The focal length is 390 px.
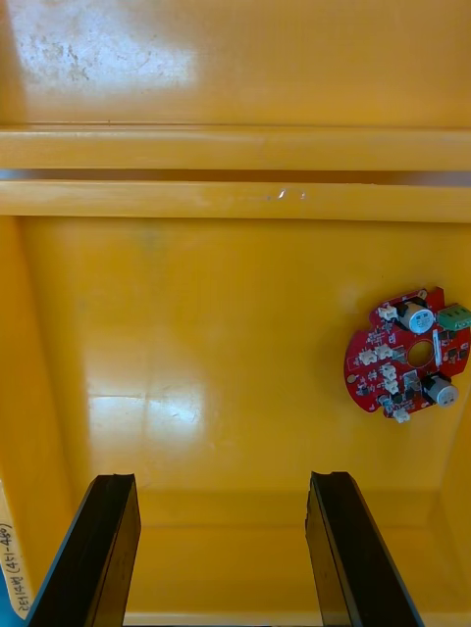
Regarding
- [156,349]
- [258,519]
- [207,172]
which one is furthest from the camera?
[258,519]

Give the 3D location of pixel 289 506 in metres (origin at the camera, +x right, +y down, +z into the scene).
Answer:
(0.053, 0.168, 0.318)

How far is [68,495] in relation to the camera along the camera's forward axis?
1.004 ft

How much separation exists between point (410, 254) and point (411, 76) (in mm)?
98

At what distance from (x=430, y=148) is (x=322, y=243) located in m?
0.087

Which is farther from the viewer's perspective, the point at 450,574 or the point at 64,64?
the point at 450,574

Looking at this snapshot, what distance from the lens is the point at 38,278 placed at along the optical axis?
24.3cm

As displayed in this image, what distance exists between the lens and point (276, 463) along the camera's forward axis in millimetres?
300

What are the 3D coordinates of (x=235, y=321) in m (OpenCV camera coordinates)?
(0.006, 0.012, 0.254)

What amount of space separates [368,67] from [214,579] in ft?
1.173

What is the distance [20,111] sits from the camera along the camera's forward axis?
0.207m

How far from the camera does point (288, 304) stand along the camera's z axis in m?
0.249

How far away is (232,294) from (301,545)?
225mm

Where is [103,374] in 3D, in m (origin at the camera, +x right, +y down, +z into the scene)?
(-0.086, 0.050, 0.269)

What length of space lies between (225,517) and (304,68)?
13.04 inches

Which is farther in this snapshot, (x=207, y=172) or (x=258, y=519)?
(x=258, y=519)

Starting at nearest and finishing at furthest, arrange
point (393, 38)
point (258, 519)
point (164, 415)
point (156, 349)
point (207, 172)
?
1. point (207, 172)
2. point (393, 38)
3. point (156, 349)
4. point (164, 415)
5. point (258, 519)

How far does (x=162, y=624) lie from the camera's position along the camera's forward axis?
273mm

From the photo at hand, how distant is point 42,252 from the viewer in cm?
23.6

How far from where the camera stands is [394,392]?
10.12 inches

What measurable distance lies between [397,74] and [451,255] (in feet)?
0.359

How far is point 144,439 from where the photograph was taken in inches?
11.47

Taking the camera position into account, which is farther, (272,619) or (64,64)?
(272,619)
